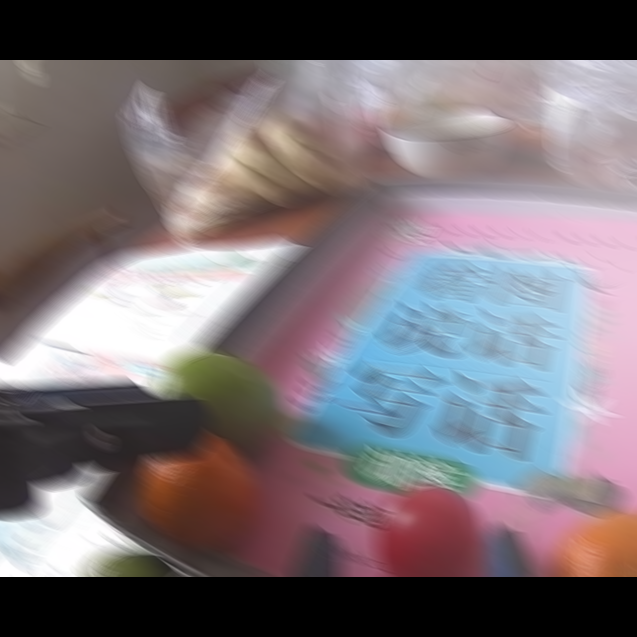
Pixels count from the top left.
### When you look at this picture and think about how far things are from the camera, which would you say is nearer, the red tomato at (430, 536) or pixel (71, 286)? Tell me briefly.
The red tomato at (430, 536), it seems.

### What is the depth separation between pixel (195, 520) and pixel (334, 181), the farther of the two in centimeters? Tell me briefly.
Close to 32.2 cm.

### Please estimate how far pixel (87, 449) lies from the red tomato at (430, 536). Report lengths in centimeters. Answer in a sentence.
I'd say 9.7 cm.

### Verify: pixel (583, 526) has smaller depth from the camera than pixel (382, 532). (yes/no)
yes

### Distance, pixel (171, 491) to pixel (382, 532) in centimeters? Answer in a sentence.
It's about 7.1 cm.

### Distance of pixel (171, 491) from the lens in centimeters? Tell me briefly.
Looks like 14.5 cm.

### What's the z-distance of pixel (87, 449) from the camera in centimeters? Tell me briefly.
Roughly 11.1 cm.

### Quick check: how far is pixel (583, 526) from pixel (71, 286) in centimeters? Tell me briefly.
112.2 cm or so.

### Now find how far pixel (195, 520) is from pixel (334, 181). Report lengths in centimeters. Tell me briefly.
Approximately 38.5 cm.

